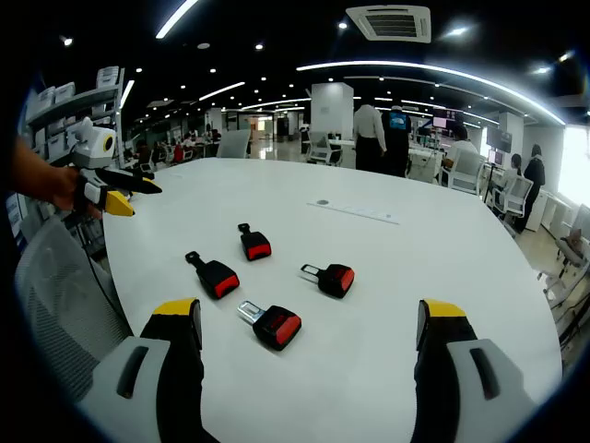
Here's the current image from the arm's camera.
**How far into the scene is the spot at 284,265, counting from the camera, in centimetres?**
About 36.6 centimetres from the camera.

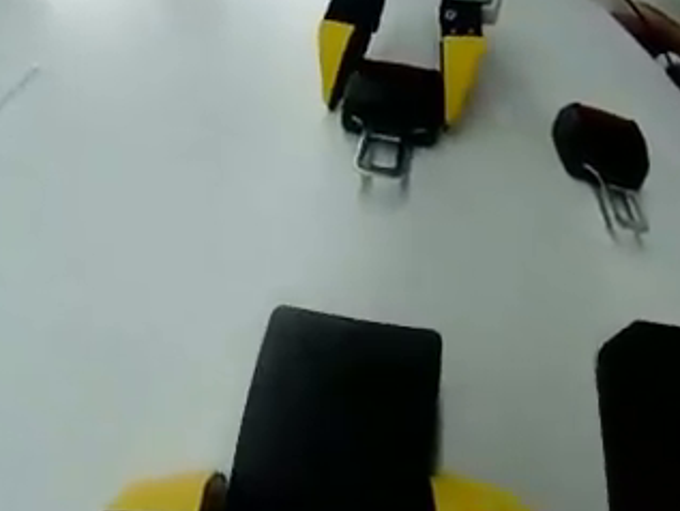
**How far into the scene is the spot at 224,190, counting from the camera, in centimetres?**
About 21.0 centimetres from the camera.

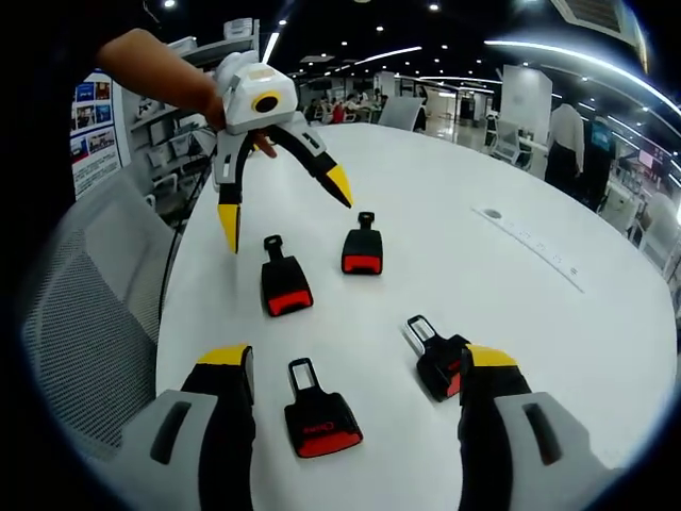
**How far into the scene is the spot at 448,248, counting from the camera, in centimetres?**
About 32.5 centimetres from the camera.

